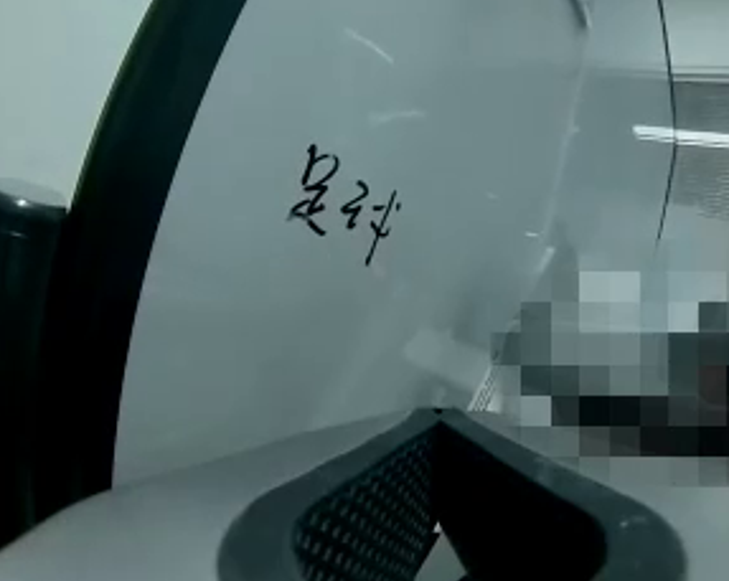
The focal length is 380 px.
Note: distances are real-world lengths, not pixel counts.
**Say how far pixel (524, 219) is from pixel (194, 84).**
Around 20.6cm.

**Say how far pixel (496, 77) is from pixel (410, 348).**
Around 14.2cm.

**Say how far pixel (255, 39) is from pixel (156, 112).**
Around 3.3cm.

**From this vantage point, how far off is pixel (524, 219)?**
22.9cm, roughly.

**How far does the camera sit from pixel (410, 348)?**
18.0cm from the camera.

